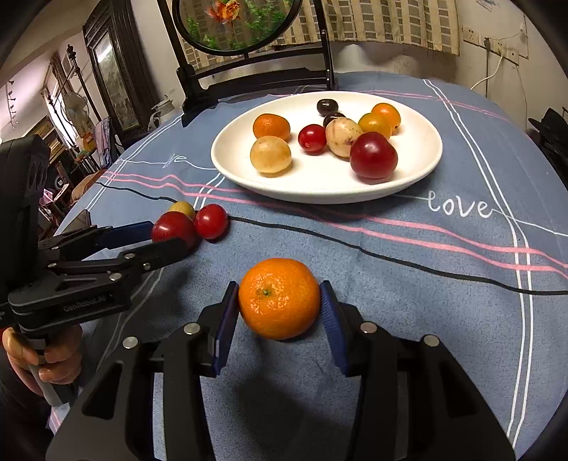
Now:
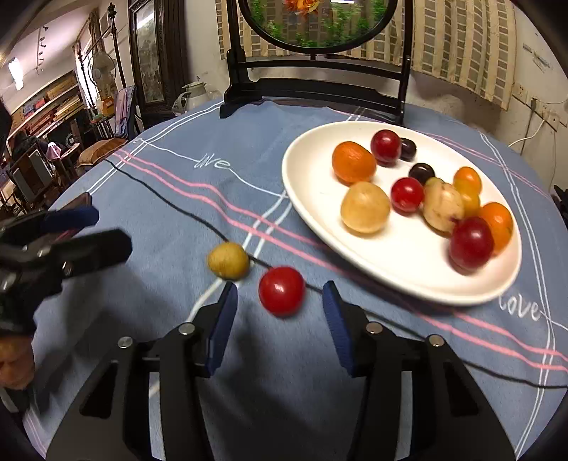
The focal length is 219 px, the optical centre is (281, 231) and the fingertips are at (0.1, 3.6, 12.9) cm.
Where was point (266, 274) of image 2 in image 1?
[199, 213]
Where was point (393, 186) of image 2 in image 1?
[298, 134]
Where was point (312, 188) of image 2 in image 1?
[241, 156]
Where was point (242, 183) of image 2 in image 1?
[195, 168]
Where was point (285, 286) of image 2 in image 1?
[210, 216]
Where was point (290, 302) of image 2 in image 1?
[214, 226]
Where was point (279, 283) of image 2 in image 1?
[206, 215]
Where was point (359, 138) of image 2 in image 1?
[284, 110]
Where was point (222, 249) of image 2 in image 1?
[173, 208]
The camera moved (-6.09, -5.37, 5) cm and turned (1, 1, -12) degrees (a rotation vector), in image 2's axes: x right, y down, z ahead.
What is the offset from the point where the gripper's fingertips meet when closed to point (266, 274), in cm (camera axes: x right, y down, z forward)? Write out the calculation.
In image 1: (199, 213)
Lens distortion: small
Without the rotation = (199, 213) rotated by (-1, -1, 12) degrees = (200, 200)
Shift in y = 200 - 274 = -74 px
Pixels from centre = 200 - 231 = -31 px
Depth = (focal length * move down - pixels from centre * move ahead) / shift = (219 * (-5.37) - (-31) * 5) / (-74) = (-1176.03 - (-155)) / (-74) = -1021.03 / (-74) = 13.8 cm
Right of the camera = (x - centre x) * depth / focal length = (266 - 281) * 13.8 / 219 = -0.9 cm
Down from the camera = (y - centre y) * depth / focal length = (274 - 231) * 13.8 / 219 = 2.7 cm
From the fingertips = (right, down, depth) - fingertips = (-0.9, 2.7, 13.8) - (0.1, 3.6, 12.9) = (-1.0, -0.9, 0.9) cm
Between the fingers? maybe
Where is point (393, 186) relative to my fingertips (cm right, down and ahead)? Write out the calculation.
In image 1: (298, 134)
Lens distortion: too large to triangulate
Estimated depth ~ 16.8 cm
Right of the camera ~ 9.6 cm
Down from the camera ~ -3.9 cm
From the fingertips = (right, down, depth) - fingertips = (9.6, -3.9, 16.8) - (0.1, 3.6, 12.9) = (9.5, -7.5, 3.9) cm
Between the fingers? no
